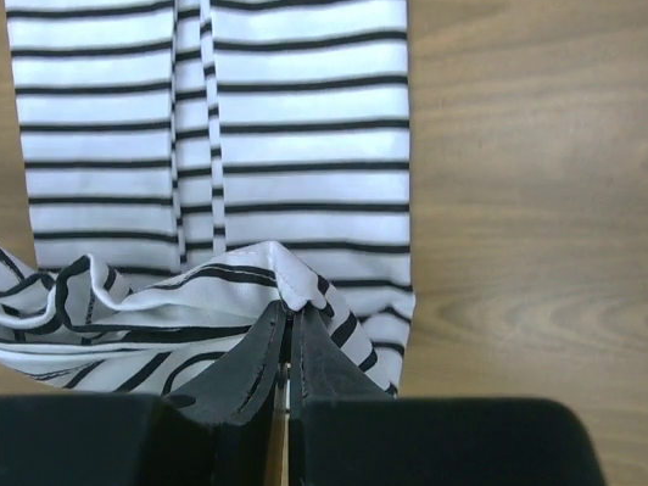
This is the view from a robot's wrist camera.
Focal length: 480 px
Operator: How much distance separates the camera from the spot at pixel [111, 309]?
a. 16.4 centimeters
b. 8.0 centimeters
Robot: a
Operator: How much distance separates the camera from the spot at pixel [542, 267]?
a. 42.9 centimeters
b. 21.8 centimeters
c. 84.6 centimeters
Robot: b
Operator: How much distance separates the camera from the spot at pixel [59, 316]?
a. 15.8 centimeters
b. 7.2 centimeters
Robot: a
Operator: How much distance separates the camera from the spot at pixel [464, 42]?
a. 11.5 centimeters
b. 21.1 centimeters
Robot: b
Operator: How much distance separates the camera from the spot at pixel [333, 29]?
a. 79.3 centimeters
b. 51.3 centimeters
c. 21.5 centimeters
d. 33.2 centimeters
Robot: c
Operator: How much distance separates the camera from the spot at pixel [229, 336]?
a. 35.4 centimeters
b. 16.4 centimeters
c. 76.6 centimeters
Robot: b
